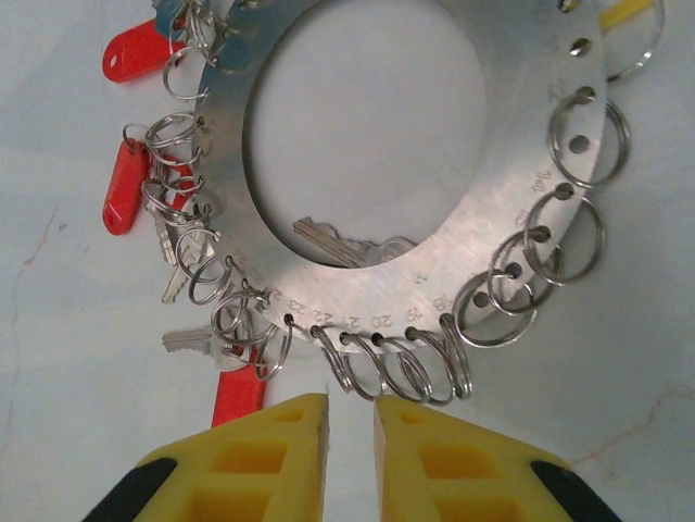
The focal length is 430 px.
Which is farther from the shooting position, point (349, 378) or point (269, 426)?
point (349, 378)

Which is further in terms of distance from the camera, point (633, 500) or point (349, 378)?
point (349, 378)

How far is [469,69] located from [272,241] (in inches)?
3.41

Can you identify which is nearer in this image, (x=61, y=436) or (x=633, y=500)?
(x=633, y=500)

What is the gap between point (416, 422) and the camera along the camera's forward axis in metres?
0.077

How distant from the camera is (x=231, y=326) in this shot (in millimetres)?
167

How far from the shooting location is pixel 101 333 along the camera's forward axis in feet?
0.701

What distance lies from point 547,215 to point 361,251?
5.7cm

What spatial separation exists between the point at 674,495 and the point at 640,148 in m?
0.086

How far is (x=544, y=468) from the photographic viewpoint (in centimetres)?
6.3

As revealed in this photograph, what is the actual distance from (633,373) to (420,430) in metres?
0.068

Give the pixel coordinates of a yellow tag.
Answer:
[624,13]

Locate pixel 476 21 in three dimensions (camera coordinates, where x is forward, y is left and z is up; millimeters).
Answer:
(120, -37, 68)

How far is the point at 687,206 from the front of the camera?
100mm

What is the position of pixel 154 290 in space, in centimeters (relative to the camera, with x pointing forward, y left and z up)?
(19.2, 8.6, -1.3)

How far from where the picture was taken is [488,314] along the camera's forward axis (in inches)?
4.72

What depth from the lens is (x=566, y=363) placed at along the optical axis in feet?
0.374

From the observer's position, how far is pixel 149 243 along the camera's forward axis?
192 millimetres
